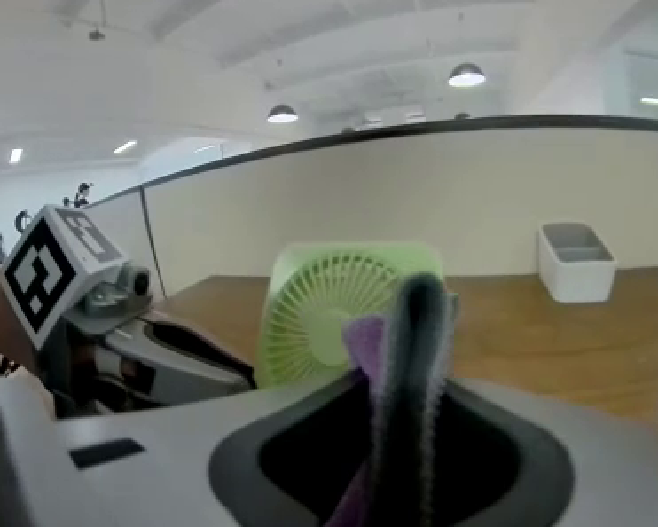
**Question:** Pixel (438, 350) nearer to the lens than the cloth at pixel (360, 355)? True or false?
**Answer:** True

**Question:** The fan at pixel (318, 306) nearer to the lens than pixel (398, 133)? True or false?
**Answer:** True

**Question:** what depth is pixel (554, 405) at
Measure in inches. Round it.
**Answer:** Its depth is about 2in.

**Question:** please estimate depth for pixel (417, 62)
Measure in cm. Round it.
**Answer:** That's 369cm.

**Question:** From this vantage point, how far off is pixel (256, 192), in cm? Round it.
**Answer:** Roughly 57cm from the viewpoint.

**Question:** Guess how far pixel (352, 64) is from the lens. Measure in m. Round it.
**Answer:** I'd estimate 4.05m.

